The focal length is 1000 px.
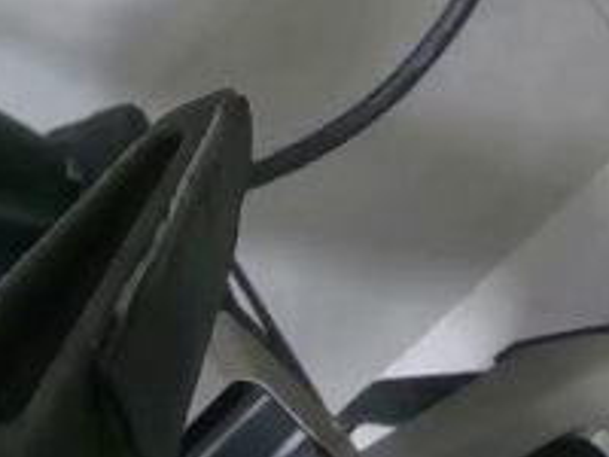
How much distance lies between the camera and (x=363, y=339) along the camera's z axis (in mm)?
1027

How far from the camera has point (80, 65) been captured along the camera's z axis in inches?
29.89

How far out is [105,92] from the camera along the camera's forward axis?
77.8 centimetres

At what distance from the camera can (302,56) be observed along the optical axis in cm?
79.7

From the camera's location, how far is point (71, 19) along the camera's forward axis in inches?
28.85

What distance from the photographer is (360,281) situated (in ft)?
3.193

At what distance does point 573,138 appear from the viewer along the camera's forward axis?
93.0 cm

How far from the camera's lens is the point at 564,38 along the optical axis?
2.793 ft
